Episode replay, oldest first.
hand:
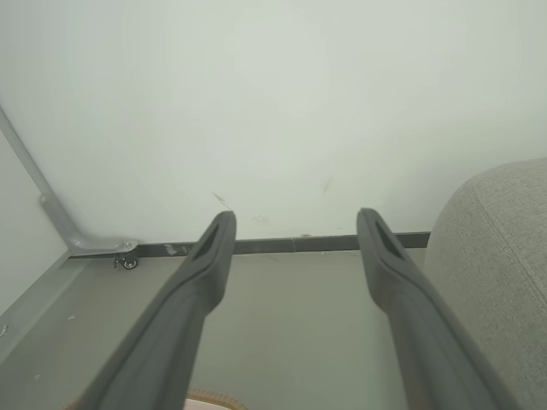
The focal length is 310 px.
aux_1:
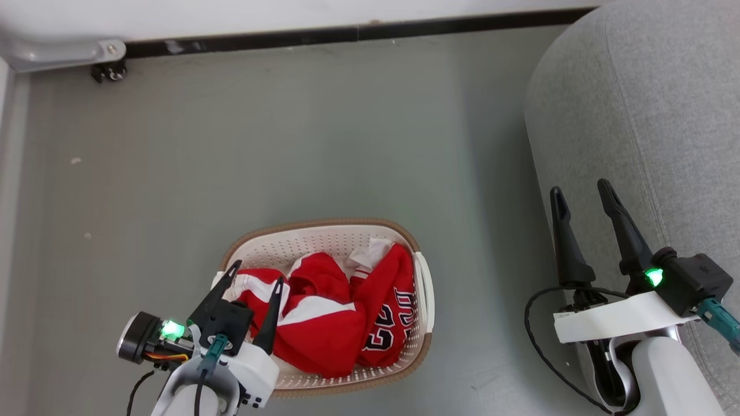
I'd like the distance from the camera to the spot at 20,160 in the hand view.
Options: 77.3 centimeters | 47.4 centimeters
77.3 centimeters
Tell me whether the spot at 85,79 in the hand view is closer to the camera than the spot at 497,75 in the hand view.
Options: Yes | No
No
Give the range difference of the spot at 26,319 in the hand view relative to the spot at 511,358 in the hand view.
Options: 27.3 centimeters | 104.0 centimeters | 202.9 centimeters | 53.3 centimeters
53.3 centimeters
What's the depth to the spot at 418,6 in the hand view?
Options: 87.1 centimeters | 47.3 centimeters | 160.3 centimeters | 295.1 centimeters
47.3 centimeters
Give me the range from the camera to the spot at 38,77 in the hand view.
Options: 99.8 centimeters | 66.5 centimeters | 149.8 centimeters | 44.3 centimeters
66.5 centimeters
